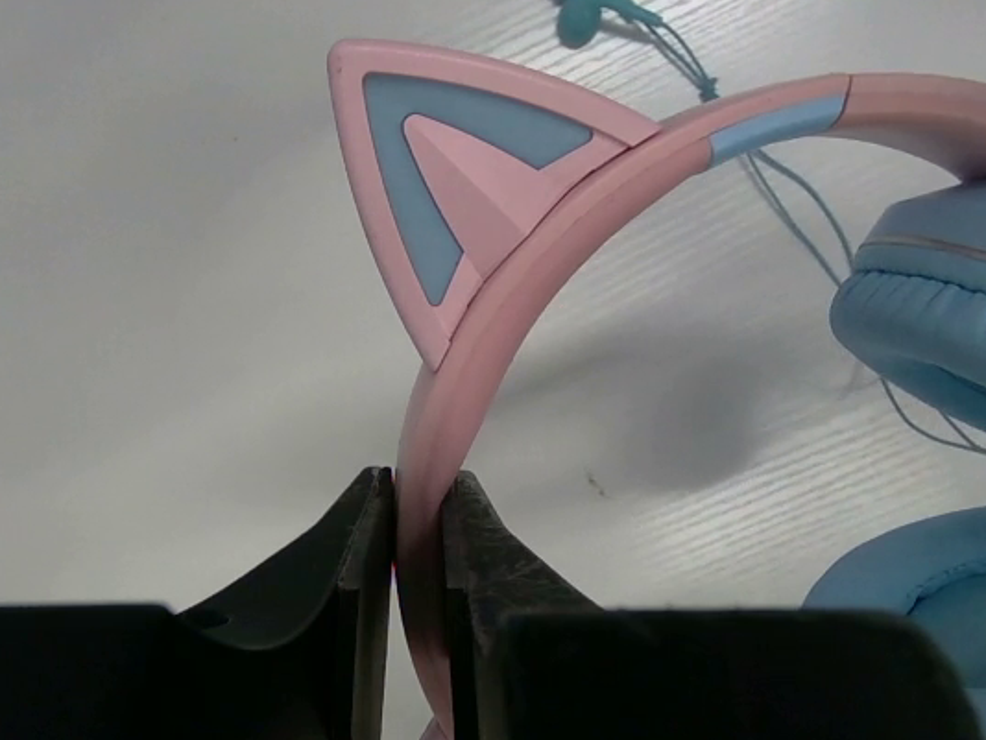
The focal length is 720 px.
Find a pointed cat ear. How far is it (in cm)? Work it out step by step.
Pixel: (464, 144)
Opposite edges: (333, 48), (528, 231)
Apparent size = sqrt((528 - 333)^2 + (231 - 48)^2) = 267 px
Physical size: about 4.2 cm
Distance = focal length * physical size / apparent size = 720 * 4.2 / 267 = 11.3 cm
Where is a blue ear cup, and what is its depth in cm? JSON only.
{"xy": [931, 309], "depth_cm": 13.3}
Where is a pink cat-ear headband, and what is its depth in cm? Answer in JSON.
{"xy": [492, 172], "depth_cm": 11.6}
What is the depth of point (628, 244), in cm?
28.1
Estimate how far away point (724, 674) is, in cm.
3.2
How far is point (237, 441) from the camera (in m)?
0.302
